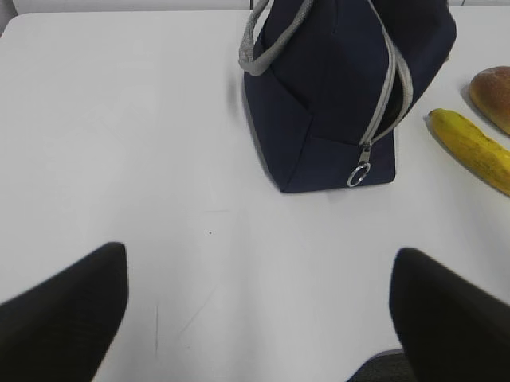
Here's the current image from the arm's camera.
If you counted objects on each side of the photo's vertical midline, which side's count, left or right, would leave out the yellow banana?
left
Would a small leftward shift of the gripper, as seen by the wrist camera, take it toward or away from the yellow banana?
away from
